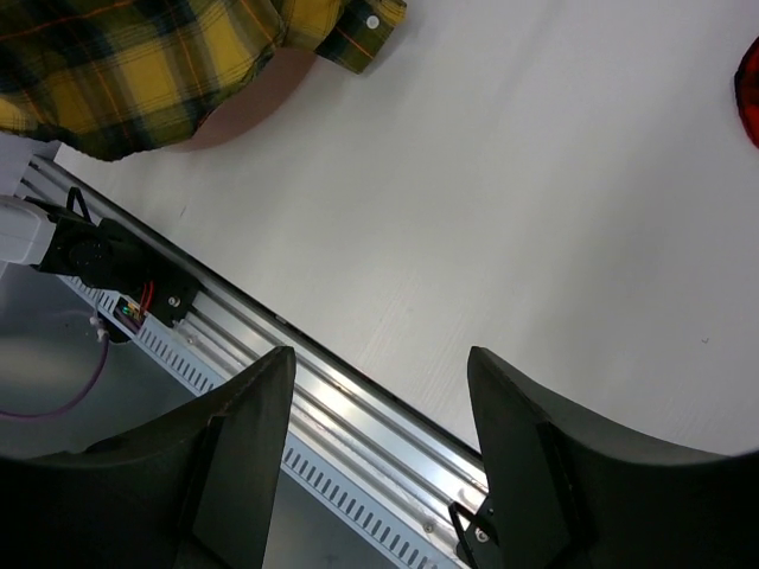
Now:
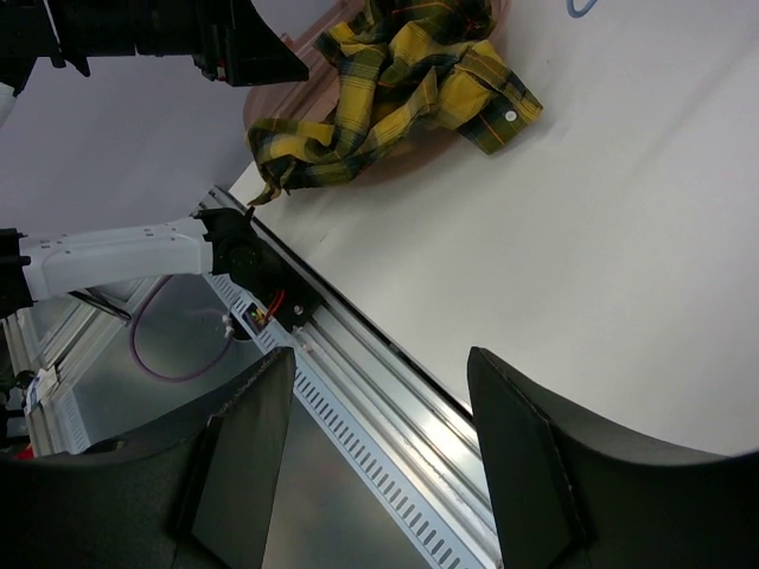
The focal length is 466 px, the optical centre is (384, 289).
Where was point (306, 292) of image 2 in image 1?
[179, 278]
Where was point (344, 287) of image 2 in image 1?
[220, 267]
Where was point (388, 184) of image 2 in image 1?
[244, 136]
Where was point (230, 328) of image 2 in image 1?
[103, 331]
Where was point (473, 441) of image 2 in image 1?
[384, 412]
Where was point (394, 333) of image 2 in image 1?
[284, 313]
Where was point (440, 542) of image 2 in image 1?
[369, 515]
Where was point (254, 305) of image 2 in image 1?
[123, 300]
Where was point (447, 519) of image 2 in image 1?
[370, 492]
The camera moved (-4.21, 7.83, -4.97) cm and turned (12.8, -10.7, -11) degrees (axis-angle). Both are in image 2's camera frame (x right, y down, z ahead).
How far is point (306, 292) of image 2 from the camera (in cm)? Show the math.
Match in image 1: (179, 278)
Lens distortion: small
Without the rotation = (179, 278) rotated by (-12.8, 10.7, 11) degrees = (270, 351)
Disparity in y = 351 - 292 = 59 px
Pixels from centre = 351 - 289 = 62 px
Depth = (focal length * move down - pixels from centre * move ahead) / disparity = (466 * 7.83 - 62 * (-4.97)) / 59 = (3648.78 - (-308.14)) / 59 = 3956.92 / 59 = 67.1 cm
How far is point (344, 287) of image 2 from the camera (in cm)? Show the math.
Match in image 1: (220, 267)
Lens distortion: small
Without the rotation = (220, 267) rotated by (-12.8, 10.7, 11) degrees = (309, 348)
Disparity in y = 348 - 287 = 61 px
Pixels from centre = 348 - 289 = 59 px
Depth = (focal length * move down - pixels from centre * move ahead) / disparity = (466 * 7.83 - 59 * (-4.97)) / 61 = (3648.78 - (-293.23)) / 61 = 3942.01 / 61 = 64.6 cm
